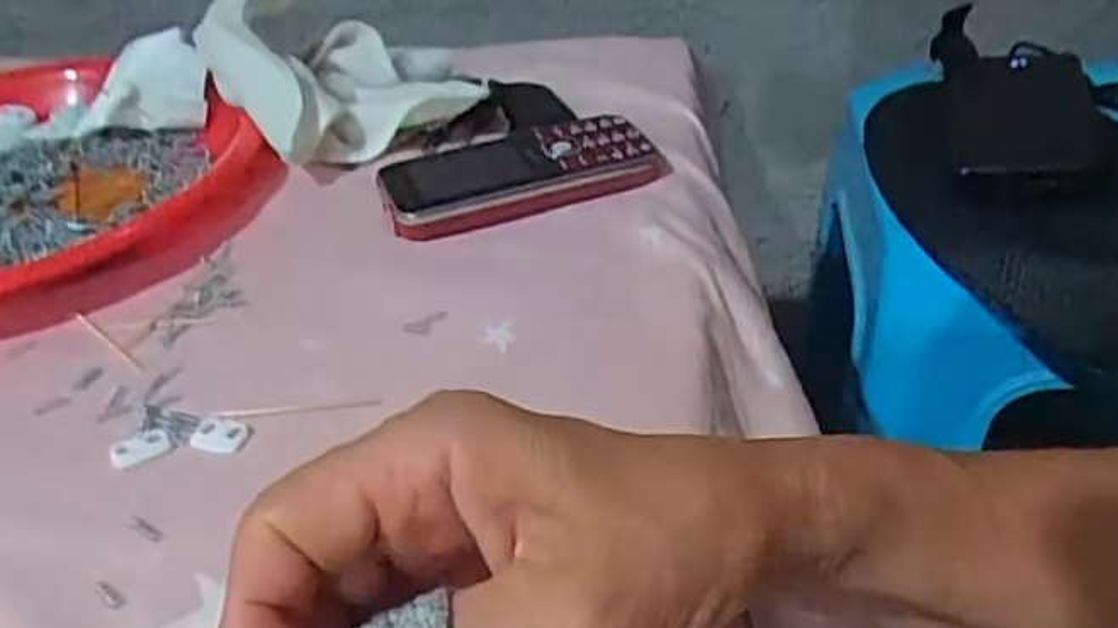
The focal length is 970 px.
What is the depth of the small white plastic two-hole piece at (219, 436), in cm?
32.1
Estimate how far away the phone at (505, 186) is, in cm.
43.6
